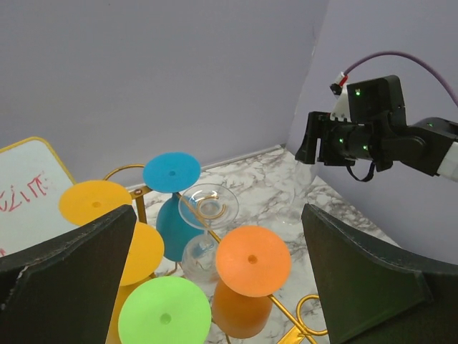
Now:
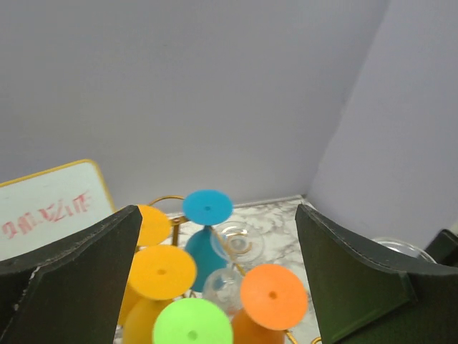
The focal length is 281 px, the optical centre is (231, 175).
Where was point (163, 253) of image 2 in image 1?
hidden
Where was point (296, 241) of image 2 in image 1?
[279, 192]
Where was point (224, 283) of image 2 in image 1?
[203, 250]
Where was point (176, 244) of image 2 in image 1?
[144, 219]
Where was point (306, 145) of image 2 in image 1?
[279, 92]
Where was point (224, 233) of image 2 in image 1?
[193, 199]
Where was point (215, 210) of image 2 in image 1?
[181, 174]
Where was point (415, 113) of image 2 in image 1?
[390, 41]
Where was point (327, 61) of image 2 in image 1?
out of view
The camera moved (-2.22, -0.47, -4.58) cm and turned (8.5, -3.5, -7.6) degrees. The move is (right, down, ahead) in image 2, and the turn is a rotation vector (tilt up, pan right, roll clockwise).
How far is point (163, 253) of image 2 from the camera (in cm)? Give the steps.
Same point in image 1: hidden, so can't triangulate
Depth by eye ≈ 33.3 cm
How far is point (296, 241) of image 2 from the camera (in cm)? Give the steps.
Same point in image 1: (279, 192)
Lens distortion: small
With the camera's turn undone = (279, 192) rotated by (-8.5, 3.5, 7.6) degrees = (293, 243)
Parallax in x = 293 − 296 = -3 px, too small to triangulate
Depth by eye ≈ 89.8 cm
